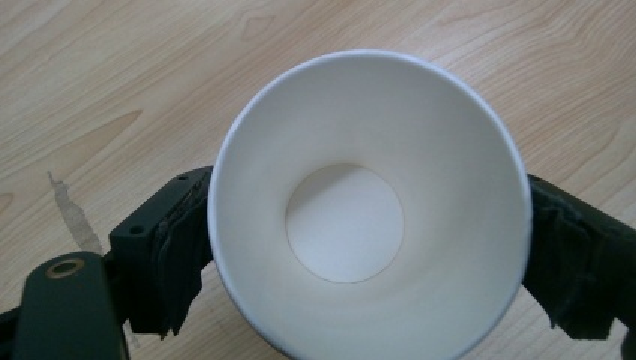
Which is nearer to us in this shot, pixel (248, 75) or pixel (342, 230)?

pixel (342, 230)

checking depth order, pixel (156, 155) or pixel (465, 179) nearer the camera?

pixel (465, 179)

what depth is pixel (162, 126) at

6.3 inches

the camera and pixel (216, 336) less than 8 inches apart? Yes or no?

yes

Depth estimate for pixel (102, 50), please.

6.7 inches

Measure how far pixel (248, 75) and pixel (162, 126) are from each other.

2.0 inches

